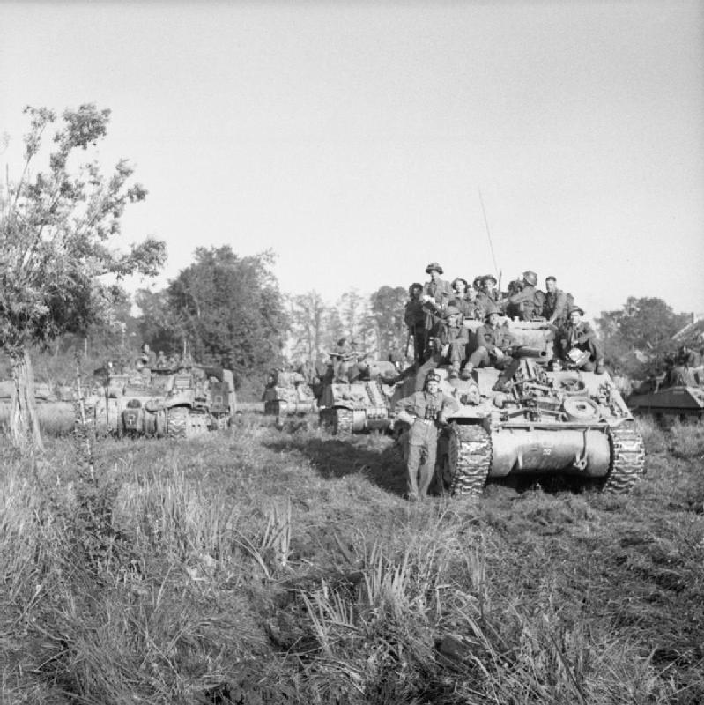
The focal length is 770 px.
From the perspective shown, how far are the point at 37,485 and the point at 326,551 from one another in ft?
8.44

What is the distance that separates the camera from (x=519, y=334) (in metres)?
12.3

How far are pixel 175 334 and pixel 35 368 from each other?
15.5 meters

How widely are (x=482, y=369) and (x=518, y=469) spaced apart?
1720 millimetres

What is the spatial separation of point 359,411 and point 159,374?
503 centimetres

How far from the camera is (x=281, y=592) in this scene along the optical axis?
219 inches

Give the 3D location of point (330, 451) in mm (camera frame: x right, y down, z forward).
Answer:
(-393, 1843, 14234)

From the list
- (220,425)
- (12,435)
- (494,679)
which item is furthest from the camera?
(220,425)

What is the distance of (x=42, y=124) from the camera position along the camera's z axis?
1314cm

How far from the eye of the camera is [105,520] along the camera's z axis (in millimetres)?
5781

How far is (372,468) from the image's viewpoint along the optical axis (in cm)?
1206

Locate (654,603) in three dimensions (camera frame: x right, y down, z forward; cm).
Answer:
(216, 180, 548)

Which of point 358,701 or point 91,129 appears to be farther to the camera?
point 91,129

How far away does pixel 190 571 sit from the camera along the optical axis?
554cm

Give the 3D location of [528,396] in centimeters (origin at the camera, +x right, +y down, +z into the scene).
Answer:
(231, 57, 1005)

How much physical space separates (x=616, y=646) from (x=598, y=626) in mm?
392

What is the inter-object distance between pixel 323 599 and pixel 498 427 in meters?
4.92

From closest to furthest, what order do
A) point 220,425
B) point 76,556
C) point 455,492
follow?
point 76,556 < point 455,492 < point 220,425

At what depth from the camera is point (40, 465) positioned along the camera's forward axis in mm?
8562

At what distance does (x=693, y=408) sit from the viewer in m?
18.2

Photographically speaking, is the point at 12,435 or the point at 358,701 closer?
the point at 358,701

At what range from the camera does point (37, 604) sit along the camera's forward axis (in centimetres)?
516

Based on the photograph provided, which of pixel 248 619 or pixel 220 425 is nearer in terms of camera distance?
pixel 248 619
